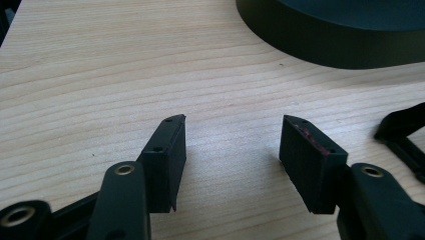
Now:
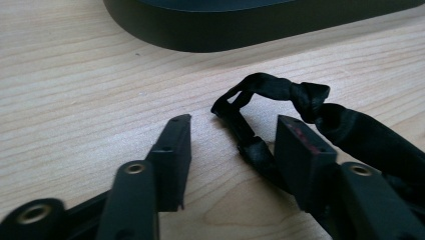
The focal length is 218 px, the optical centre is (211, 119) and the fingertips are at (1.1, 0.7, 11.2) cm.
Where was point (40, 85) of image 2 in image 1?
[196, 84]
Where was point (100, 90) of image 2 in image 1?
[253, 95]
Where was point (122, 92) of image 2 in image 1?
[275, 99]
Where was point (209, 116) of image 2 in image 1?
[367, 132]
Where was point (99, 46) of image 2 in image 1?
[243, 53]
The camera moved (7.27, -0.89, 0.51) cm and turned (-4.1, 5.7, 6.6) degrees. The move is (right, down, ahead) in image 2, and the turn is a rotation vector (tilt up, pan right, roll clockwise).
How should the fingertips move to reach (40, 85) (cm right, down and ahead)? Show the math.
In image 1: (196, 84)
Lens distortion: small
Without the rotation = (196, 84) rotated by (4.1, -5.7, -6.6) degrees = (169, 71)
Disparity in x = 169 - 40 = 129 px
Pixels from centre = 169 - 211 = -42 px
Depth = (focal length · move right - pixels from centre · move ahead) / disparity = (218 · 7.27 - (-42) · 0.51) / 129 = (1584.86 - (-21.42)) / 129 = 1606.28 / 129 = 12.5 cm
Right of the camera ≈ -10.0 cm
Down from the camera ≈ -2.0 cm
Offset = (right, down, depth) - fingertips = (-10.0, -2.0, 12.5) - (1.1, 0.7, 11.2) = (-11.1, -2.7, 1.3) cm
Between the fingers? no
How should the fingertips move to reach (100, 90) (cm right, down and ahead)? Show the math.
In image 1: (253, 95)
Lens distortion: small
Without the rotation = (253, 95) rotated by (4.1, -5.7, -6.6) degrees = (227, 76)
Disparity in x = 227 - 100 = 127 px
Pixels from centre = 227 - 211 = 16 px
Depth = (focal length · move right - pixels from centre · move ahead) / disparity = (218 · 7.27 - 16 · 0.51) / 127 = (1584.86 - 8.16) / 127 = 1576.7 / 127 = 12.4 cm
Right of the camera = (x - centre x) · depth / focal length = (100 - 211) · 12.4 / 218 = -6.3 cm
Down from the camera = (y - centre y) · depth / focal length = (90 - 119) · 12.4 / 218 = -1.6 cm
Offset = (right, down, depth) - fingertips = (-6.3, -1.6, 12.4) - (1.1, 0.7, 11.2) = (-7.4, -2.3, 1.2) cm
Between the fingers? no
